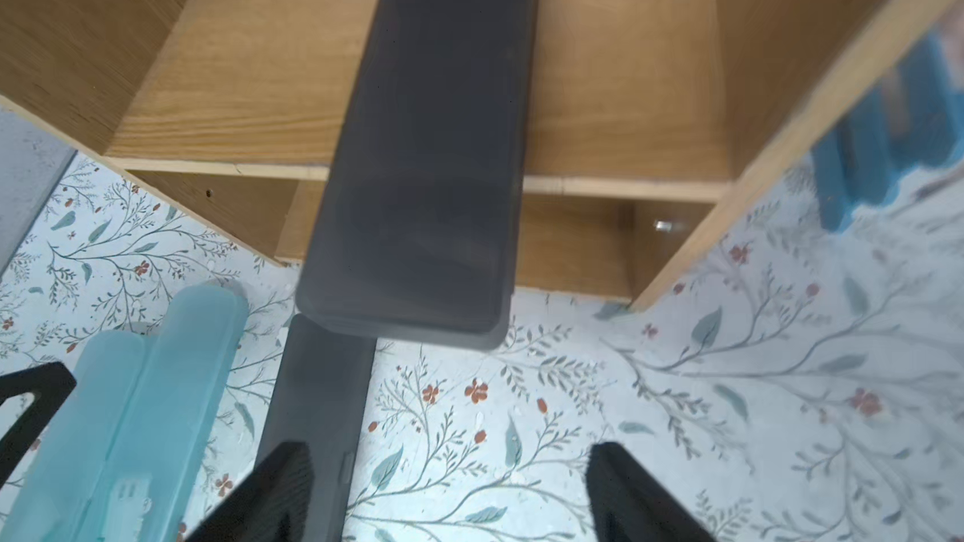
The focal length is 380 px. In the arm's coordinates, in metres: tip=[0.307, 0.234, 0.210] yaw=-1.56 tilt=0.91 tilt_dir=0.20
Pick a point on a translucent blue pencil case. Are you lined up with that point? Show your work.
Translucent blue pencil case: at (100, 505)
Going straight down, the gripper lands at: (514, 449)
Offset right in the image ≈ -0.328 m
Offset up in the image ≈ -0.041 m
Image right, in the arm's axes = (cos(yaw), sin(yaw)) = (cos(-1.56), sin(-1.56)) = (0.011, -1.000)
Image up, in the arm's axes = (-sin(yaw), cos(yaw)) = (1.000, 0.011)
Move = offset right × image right + offset up × image up = -0.328 × (0.011, -1.000) + (-0.041) × (1.000, 0.011) = (-0.045, 0.328) m
New position = tip + move = (0.307, 0.234) + (-0.045, 0.328) = (0.262, 0.562) m
Distance to move = √((-0.045)² + 0.328²) = 0.331 m
Lined up (within 0.02 m)? 0.331 ≥ 0.02, so no
